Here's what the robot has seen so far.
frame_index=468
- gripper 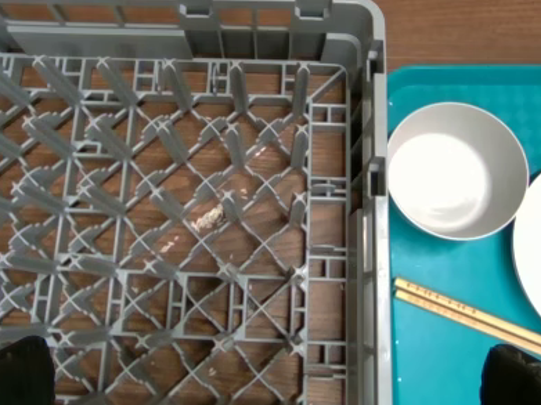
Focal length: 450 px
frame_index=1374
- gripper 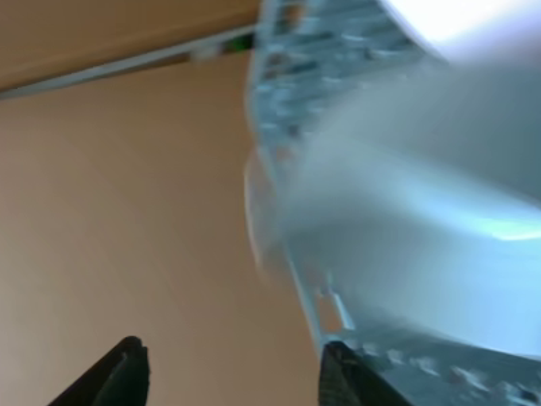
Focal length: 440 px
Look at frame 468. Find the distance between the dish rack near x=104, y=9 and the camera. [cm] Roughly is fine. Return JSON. {"result_cm": 39}
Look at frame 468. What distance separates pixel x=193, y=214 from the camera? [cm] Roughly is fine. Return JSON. {"result_cm": 40}
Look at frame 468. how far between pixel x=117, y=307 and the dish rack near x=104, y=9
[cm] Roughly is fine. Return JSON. {"result_cm": 26}
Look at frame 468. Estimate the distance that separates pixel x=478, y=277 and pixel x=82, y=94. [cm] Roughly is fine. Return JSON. {"result_cm": 40}
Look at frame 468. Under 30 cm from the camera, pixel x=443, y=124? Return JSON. {"result": false}
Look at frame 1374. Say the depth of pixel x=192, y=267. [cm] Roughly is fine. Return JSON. {"result_cm": 69}
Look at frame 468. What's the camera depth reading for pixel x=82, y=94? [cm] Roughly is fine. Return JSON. {"result_cm": 42}
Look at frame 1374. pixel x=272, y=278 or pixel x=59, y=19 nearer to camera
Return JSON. {"result": "pixel x=59, y=19"}
